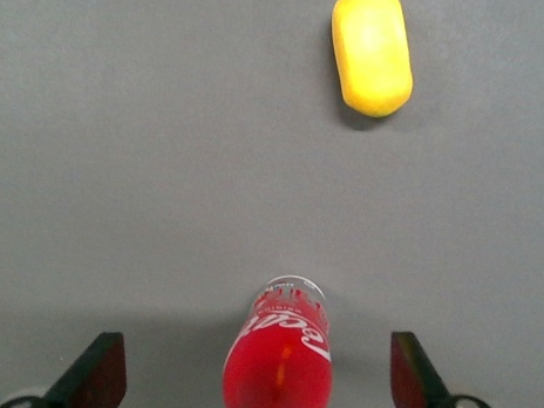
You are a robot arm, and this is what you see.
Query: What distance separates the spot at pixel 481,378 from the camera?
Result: Approx. 31.8 cm
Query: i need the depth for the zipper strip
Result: I'd need a view that shows the zipper strip, and this one doesn't.
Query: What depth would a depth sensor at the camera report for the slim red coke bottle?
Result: Approx. 18.8 cm
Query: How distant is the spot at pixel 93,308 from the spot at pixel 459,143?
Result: Approx. 28.8 cm
